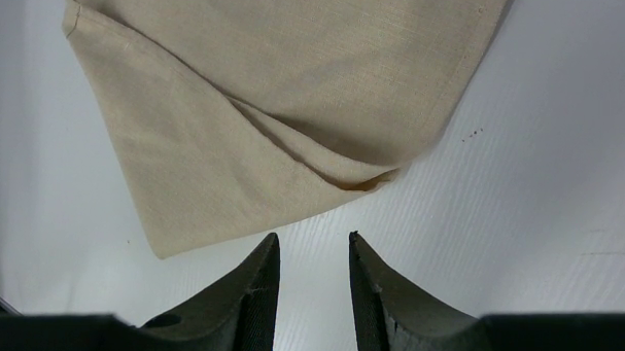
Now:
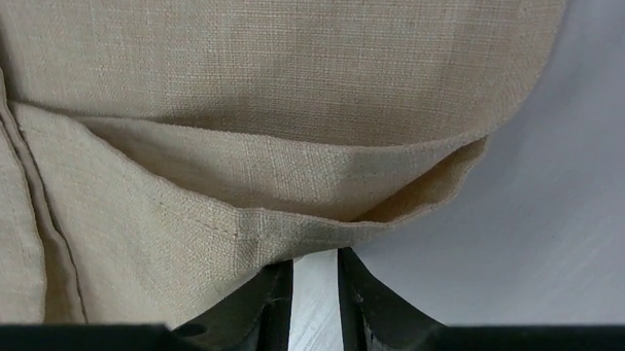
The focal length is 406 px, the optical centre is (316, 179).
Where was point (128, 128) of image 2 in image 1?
[208, 68]
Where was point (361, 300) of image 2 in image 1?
on the gripper
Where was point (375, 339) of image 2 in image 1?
on the gripper
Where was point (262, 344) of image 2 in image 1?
on the gripper
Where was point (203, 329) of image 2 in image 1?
on the gripper
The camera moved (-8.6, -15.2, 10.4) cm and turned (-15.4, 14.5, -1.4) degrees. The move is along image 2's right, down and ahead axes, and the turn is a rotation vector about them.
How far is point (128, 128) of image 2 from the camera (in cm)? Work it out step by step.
Same point in image 1: (208, 68)
Lens distortion: small
Without the rotation = (208, 68) rotated by (15.4, -14.5, 1.4) degrees = (68, -90)
Parallax in y = -90 - 128 = -218 px
Pixels from centre = -90 - 179 = -269 px
Depth = (focal length · move down - pixels from centre · move ahead) / parallax = (406 · (-15.2) - (-269) · 10.4) / (-218) = (-6171.2 - (-2797.6)) / (-218) = -3373.6 / (-218) = 15.5 cm
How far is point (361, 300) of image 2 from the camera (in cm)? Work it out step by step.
Same point in image 1: it moves with the camera, so can't triangulate
Depth ≈ 9.2 cm
